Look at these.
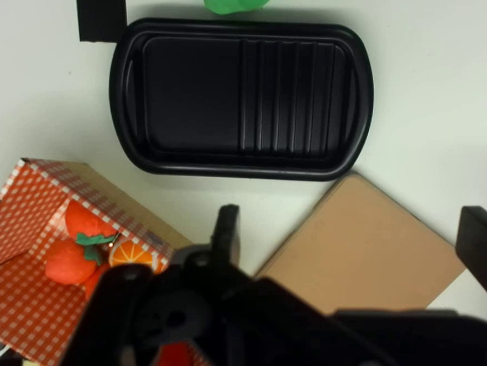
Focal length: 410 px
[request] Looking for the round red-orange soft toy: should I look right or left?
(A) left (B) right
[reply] (A)
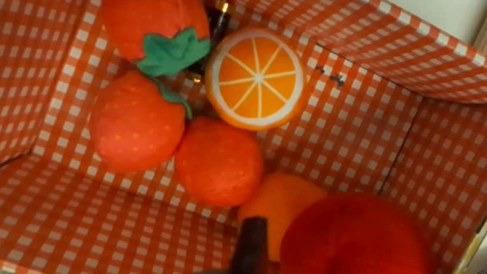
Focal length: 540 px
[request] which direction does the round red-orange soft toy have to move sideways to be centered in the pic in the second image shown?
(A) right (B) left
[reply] (B)
